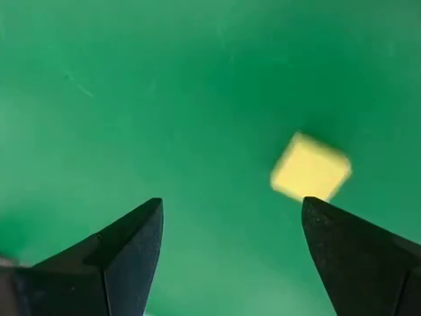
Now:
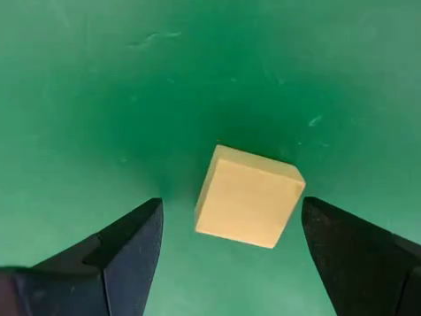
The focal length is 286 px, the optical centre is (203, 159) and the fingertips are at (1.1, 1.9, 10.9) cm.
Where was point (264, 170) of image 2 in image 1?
[322, 157]
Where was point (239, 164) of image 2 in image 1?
[307, 151]
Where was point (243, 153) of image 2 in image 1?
[313, 141]
